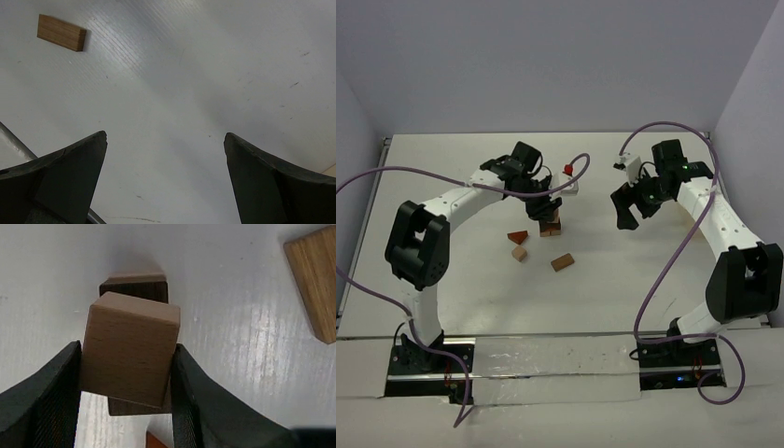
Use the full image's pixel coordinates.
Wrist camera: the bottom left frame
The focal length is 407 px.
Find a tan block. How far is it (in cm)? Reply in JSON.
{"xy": [132, 334], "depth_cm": 14.1}
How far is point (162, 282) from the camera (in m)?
0.19
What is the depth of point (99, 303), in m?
0.14
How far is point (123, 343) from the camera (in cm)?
14.1
